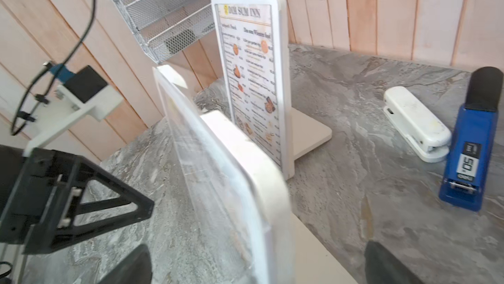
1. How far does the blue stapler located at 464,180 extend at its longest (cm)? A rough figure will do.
15
